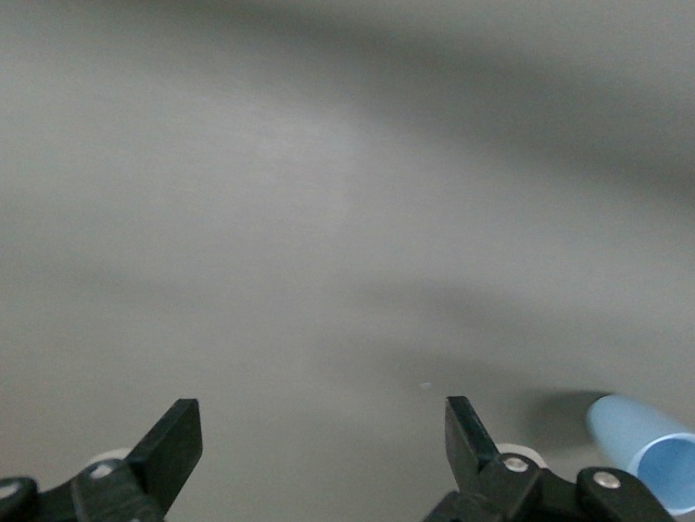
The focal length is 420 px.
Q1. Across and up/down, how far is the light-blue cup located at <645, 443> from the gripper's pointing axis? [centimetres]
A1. Right by 27.5 centimetres, down by 11.5 centimetres

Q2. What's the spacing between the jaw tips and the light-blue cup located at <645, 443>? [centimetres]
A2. Approx. 36.1 centimetres

